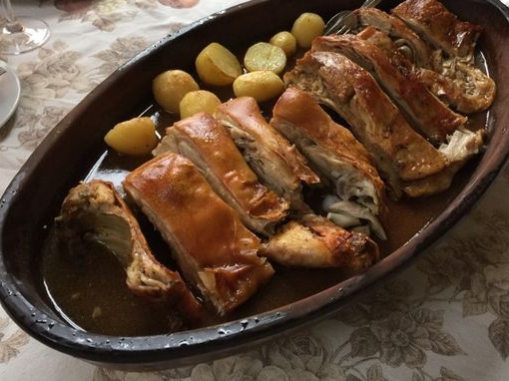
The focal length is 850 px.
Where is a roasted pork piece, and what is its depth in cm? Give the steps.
Location: (200, 229)
Edges: (146, 164), (250, 295)
Apparent size = √((250 − 146)² + (295 − 164)²) = 167 px
True size ≈ 13.1 cm
Distance from the camera = focal length × true size ÷ apparent size = 850 × 13.1 ÷ 167 = 66.7 cm
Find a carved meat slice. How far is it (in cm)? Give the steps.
Location: (368, 116)
Edges: (304, 56), (426, 176)
Apparent size = √((426 − 304)² + (176 − 56)²) = 171 px
True size ≈ 15.5 cm
Distance from the camera = focal length × true size ÷ apparent size = 850 × 15.5 ÷ 171 = 77.0 cm
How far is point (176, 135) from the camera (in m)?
0.72
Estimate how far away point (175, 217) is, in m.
0.66
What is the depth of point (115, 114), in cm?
76.8
